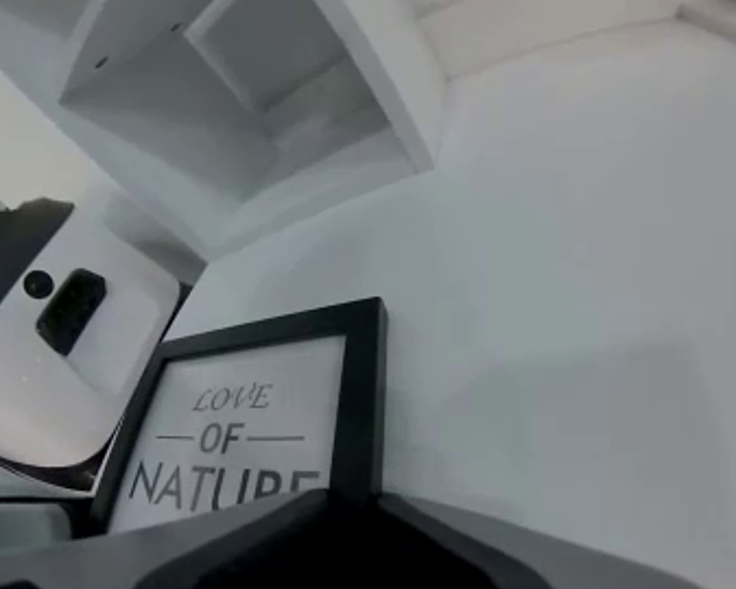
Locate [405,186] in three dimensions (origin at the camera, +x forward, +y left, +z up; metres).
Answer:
(0.242, -0.027, 0.081)

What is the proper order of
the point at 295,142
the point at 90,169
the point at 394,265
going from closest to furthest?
the point at 394,265
the point at 295,142
the point at 90,169

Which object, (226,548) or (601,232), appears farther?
(601,232)

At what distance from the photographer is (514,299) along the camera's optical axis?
0.431ft

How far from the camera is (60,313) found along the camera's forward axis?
456 mm

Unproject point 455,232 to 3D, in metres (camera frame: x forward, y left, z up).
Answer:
(0.179, -0.048, 0.035)

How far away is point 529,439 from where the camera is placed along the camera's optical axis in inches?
3.68

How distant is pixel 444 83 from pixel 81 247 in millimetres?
683

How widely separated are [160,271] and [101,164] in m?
0.46

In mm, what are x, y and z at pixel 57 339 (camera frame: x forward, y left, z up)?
(450, 548, -62)

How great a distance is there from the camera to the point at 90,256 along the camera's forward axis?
54.2 cm

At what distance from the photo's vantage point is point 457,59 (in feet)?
1.14

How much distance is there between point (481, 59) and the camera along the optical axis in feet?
1.11

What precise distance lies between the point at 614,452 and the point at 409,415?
7.2 cm

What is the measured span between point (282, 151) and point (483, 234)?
407 millimetres

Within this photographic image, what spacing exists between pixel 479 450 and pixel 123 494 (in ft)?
0.57

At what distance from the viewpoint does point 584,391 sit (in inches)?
3.70

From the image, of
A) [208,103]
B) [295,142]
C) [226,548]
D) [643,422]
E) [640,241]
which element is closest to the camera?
[226,548]

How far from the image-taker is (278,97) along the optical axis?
44.6 cm

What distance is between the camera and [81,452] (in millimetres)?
441

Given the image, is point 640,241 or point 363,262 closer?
point 640,241

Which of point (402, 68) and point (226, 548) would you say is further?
point (402, 68)

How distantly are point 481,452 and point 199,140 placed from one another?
0.45m
